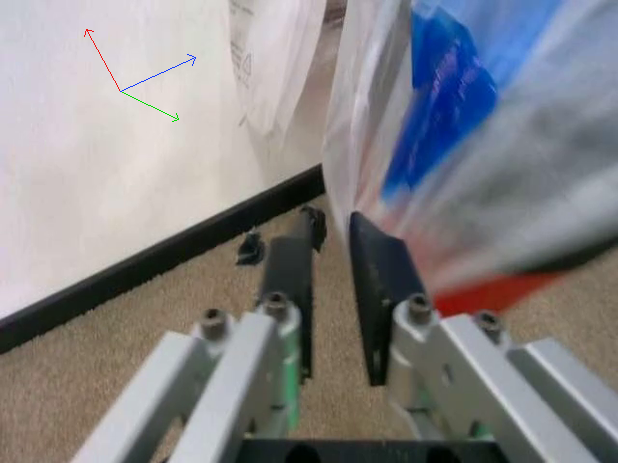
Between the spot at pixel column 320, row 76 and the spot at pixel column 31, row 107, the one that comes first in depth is the spot at pixel column 31, row 107.
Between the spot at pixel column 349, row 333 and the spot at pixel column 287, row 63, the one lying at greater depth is the spot at pixel column 349, row 333.
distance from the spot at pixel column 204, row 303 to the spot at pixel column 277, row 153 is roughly 22.2 cm
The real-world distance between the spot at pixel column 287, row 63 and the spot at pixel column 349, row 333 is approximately 29.5 cm.
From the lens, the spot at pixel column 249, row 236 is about 56.6 cm away.
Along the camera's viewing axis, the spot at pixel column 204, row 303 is 51.4 cm out.
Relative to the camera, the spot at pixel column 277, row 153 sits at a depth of 52.2 cm.
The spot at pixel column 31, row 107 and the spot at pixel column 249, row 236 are 32.0 cm apart.
